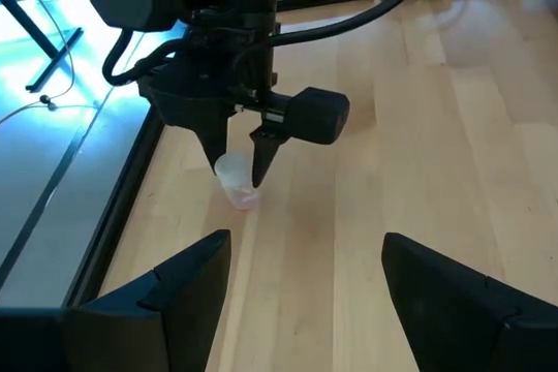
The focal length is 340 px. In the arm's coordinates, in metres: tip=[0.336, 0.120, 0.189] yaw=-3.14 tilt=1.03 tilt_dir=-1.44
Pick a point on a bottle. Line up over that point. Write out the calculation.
Bottle: at (234, 178)
Where the gripper would land: (345, 365)
Gap right in the image ≈ -0.088 m
Gap up in the image ≈ 0.163 m
Image right, in the arm's axes = (cos(yaw), sin(yaw)) = (cos(-3.14), sin(-3.14)) = (-1.000, -0.002)
Image up, in the arm's axes = (-sin(yaw), cos(yaw)) = (0.002, -1.000)
Move = gap right × image right + gap up × image up = -0.088 × (-1.000, -0.002) + 0.163 × (0.002, -1.000) = (0.088, -0.163) m
Goal = tip + move = (0.336, 0.120) + (0.088, -0.163) = (0.424, -0.043) m
Distance to move = √(0.088² + (-0.163)²) = 0.185 m
Already lined up (within 0.02 m)? 0.185 ≥ 0.02, so no
